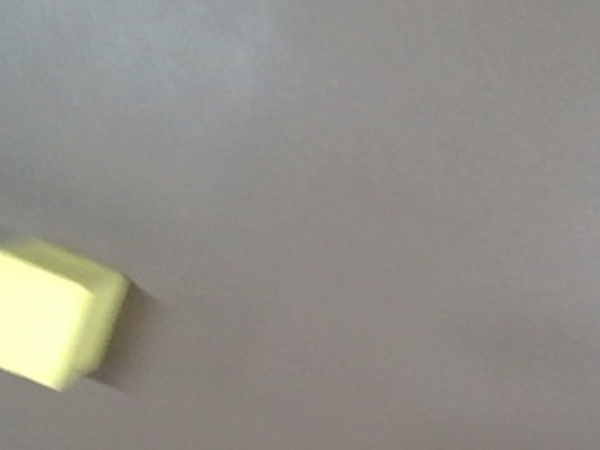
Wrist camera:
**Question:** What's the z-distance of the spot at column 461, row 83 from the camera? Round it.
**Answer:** 48 cm

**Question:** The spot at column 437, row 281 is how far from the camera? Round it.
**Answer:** 49 cm

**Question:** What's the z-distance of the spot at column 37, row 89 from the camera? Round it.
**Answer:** 51 cm

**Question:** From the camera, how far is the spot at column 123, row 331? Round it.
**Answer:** 52 cm

